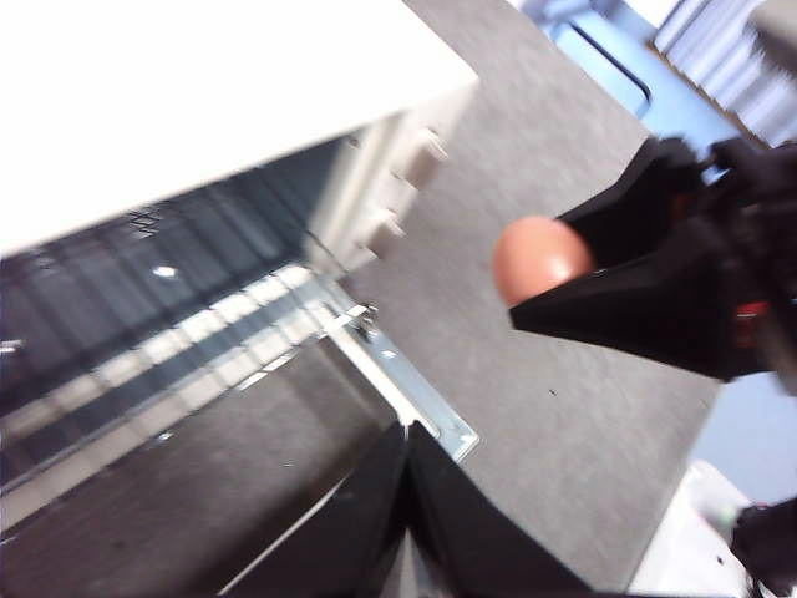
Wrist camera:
[INFO] side offset the egg: Right: 5cm.
[INFO] fingertip plane to the egg: 11cm.
